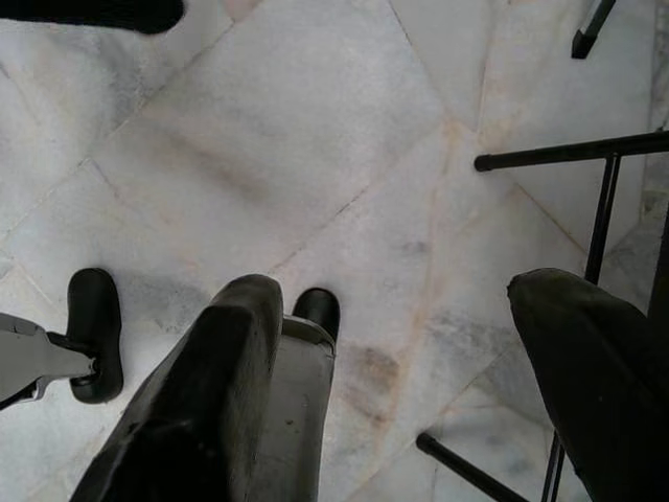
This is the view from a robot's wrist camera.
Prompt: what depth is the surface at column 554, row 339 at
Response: 8.1 cm

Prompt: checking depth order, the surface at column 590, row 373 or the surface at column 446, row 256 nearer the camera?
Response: the surface at column 590, row 373

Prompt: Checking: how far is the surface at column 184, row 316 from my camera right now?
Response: 62.7 cm

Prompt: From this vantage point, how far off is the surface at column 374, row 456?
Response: 63.9 cm

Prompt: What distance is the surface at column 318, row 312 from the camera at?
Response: 59.3 cm

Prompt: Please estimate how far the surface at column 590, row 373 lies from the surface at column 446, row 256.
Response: 56.8 cm

